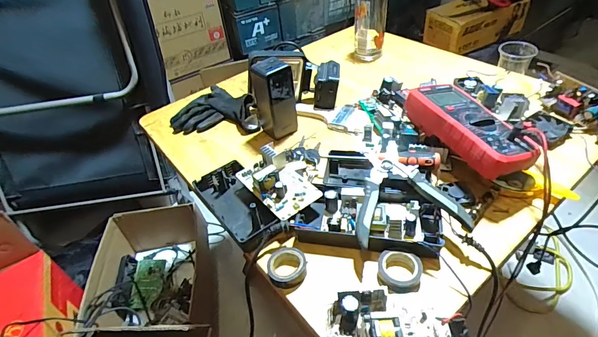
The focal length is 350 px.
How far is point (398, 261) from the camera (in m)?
0.394
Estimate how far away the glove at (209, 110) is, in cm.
66.6
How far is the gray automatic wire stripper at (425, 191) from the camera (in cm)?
45.5
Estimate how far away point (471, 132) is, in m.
0.472
